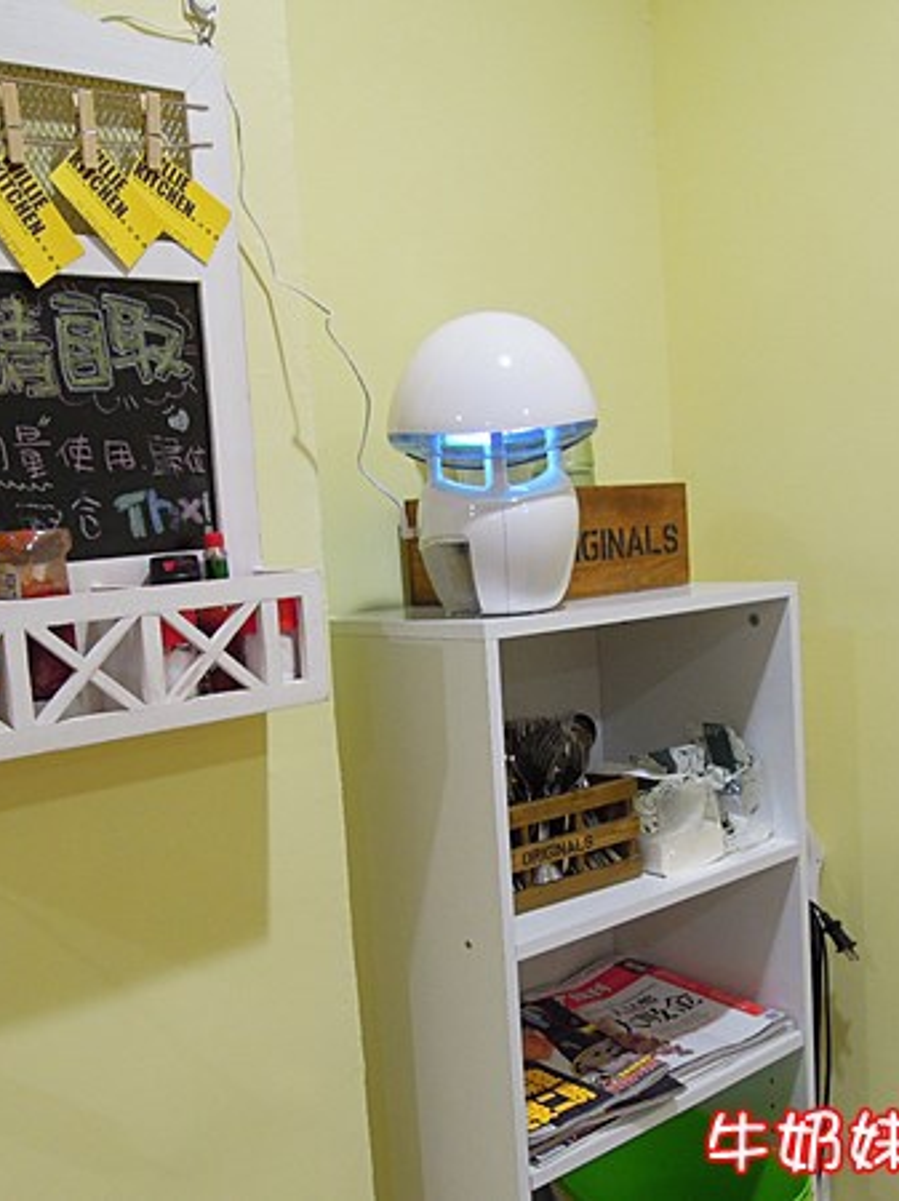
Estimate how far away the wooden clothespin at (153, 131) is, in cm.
90.1
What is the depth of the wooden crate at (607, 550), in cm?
124.6
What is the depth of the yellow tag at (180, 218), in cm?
91.3
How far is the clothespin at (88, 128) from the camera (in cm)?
87.2
